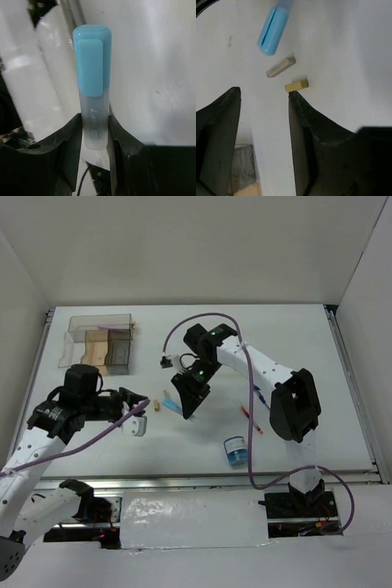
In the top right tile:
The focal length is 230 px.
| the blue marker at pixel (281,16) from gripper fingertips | 0.085 m |
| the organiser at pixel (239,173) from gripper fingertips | 0.316 m |
